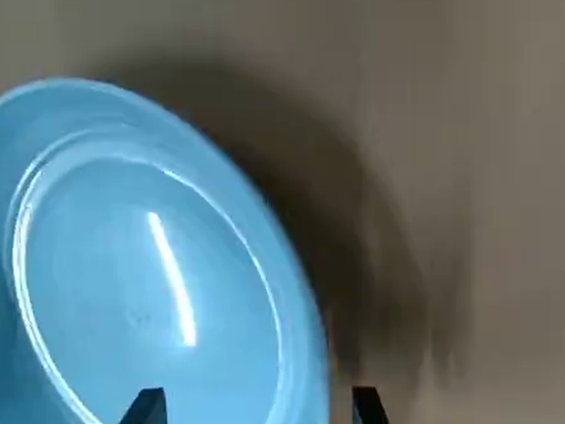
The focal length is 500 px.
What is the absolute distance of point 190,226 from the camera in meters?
0.191

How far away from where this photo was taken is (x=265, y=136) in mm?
164

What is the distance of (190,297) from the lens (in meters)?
0.199

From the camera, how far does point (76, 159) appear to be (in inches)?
8.17

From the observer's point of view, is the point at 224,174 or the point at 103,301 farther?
the point at 103,301

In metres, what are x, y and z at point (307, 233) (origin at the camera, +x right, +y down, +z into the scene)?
(0.008, 0.007, 0.165)

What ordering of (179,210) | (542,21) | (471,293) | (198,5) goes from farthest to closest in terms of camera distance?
(179,210) > (198,5) > (471,293) > (542,21)

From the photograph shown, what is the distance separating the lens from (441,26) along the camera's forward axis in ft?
0.435

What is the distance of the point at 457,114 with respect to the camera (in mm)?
135

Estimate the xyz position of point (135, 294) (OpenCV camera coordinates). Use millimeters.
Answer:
(-63, 36, 214)

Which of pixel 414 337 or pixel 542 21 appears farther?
pixel 414 337

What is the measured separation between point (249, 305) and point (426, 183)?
0.082 metres

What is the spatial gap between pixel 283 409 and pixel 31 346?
0.470 feet

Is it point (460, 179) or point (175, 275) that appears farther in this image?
point (175, 275)

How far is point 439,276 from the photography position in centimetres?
14.7

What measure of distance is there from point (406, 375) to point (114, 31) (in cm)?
15.7

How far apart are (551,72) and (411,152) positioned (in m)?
0.040

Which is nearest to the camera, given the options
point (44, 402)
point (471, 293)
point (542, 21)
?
point (542, 21)

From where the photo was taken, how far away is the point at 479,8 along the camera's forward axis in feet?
0.418

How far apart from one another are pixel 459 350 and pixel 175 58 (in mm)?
134

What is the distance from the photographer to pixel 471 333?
14.6 cm

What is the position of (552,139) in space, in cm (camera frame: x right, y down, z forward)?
(6.9, -1.8, 12.6)

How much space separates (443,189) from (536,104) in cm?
3.2
